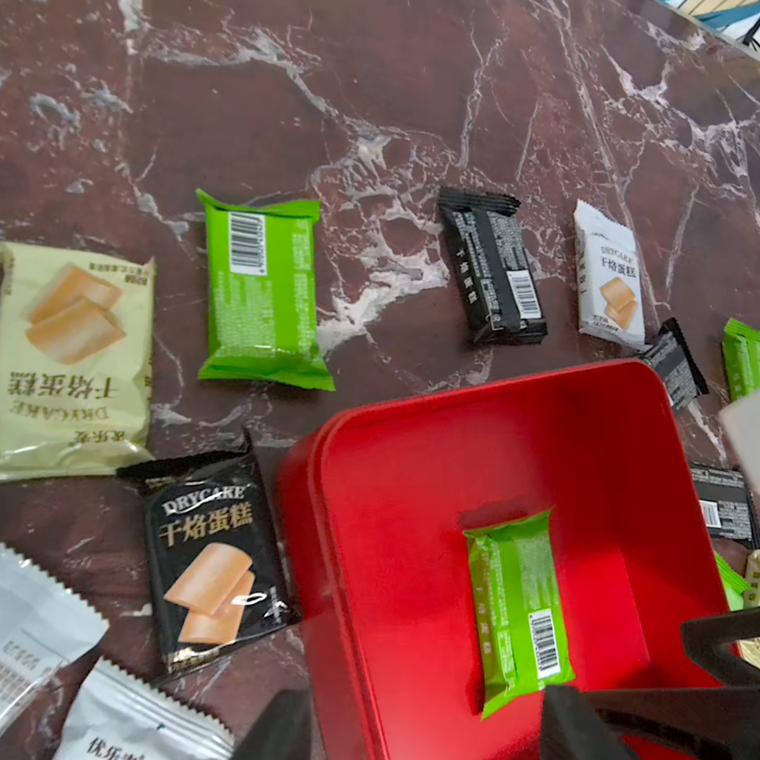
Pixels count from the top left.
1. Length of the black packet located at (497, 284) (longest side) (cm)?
8.3 centimeters
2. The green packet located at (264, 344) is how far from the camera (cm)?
21.6 centimeters
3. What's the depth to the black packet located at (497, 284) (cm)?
28.5 centimeters
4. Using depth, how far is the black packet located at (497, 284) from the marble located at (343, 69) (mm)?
135 millimeters
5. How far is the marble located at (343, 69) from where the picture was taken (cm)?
28.3 centimeters
